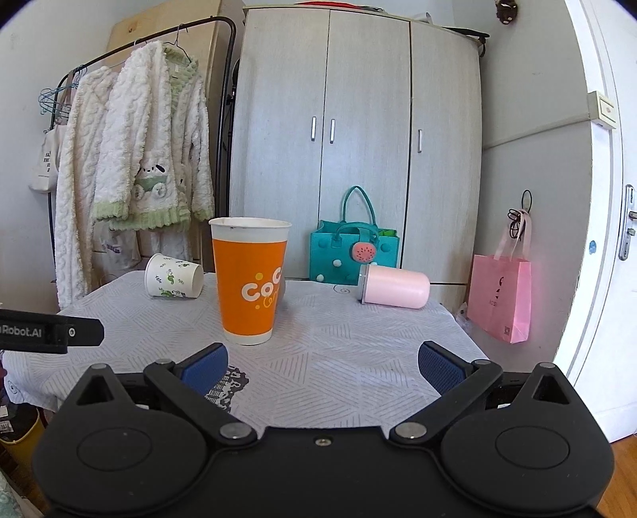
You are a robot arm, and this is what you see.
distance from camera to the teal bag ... 954 mm
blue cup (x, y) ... can't see any blue cup
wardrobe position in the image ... column 358, row 140
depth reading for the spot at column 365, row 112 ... 1022 mm
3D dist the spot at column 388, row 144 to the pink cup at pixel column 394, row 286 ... 828 mm
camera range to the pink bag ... 865 mm
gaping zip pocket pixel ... not in view
